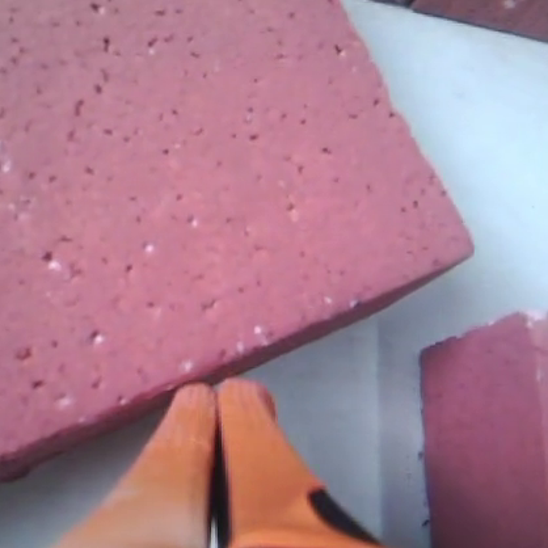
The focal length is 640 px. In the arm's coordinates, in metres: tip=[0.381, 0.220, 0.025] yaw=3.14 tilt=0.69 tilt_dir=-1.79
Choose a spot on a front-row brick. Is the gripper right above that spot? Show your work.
Front-row brick: pixel (540, 458)
Spot straight below the gripper: (220, 430)
Offset right in the image ≈ 0.064 m
Offset up in the image ≈ -0.004 m
Image right, in the arm's axes = (cos(yaw), sin(yaw)) = (cos(3.14), sin(3.14)) = (-1.000, 0.002)
Image up, in the arm's axes = (-sin(yaw), cos(yaw)) = (-0.002, -1.000)
Move = offset right · image right + offset up · image up = 0.064 · (-1.000, 0.002) + (-0.004) · (-0.002, -1.000) = (-0.064, 0.004) m
Target = tip + move = (0.381, 0.220) + (-0.064, 0.004) = (0.317, 0.224) m
Length of the move = √((-0.064)² + 0.004²) = 0.064 m
Lined up (within 0.02 m)? 0.064 ≥ 0.02, so no
